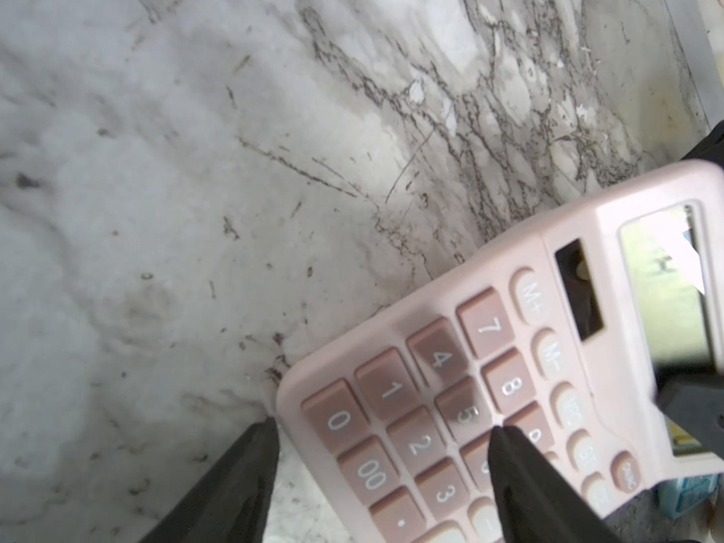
**For the pink calculator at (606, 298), what's the left/right correction for the gripper?**
Something like 6.6 cm right.

**Report the pink calculator's offset above or below the gripper's aim line in the gripper's frame.**
Jog 3.2 cm up.

